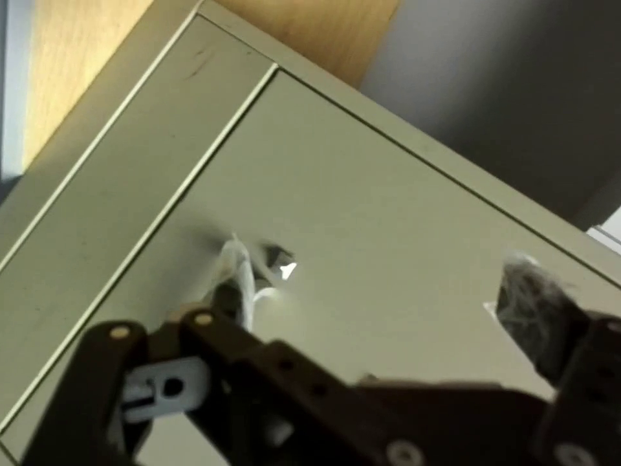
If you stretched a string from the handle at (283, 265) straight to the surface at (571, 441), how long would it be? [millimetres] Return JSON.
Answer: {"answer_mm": 244}
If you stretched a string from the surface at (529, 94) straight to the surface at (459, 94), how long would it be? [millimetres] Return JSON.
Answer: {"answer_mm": 120}
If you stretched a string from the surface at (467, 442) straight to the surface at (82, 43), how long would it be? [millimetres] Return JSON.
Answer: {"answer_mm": 369}
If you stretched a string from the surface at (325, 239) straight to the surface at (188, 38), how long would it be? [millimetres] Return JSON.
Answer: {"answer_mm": 188}
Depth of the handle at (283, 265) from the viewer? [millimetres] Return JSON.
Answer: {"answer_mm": 311}
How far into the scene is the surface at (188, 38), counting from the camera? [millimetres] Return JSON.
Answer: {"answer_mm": 356}
